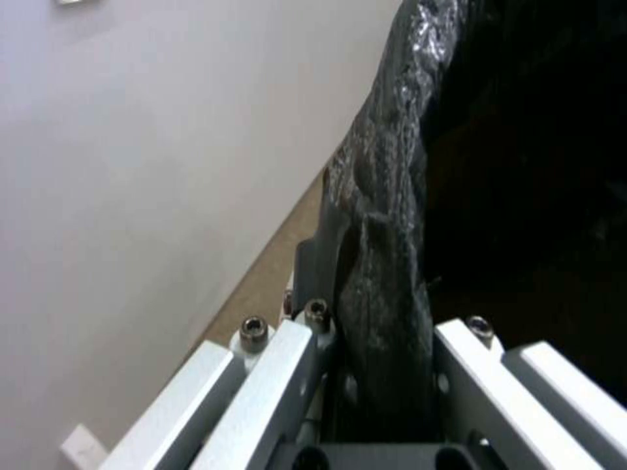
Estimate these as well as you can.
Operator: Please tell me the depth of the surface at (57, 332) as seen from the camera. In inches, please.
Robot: 12.1 inches
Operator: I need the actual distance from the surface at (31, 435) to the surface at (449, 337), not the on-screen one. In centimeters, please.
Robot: 40.6 centimeters
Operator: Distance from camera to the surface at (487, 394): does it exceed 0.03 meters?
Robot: yep
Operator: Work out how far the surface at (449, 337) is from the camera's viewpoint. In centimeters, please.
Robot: 8.7 centimeters
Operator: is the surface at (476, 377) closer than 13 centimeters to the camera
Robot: yep
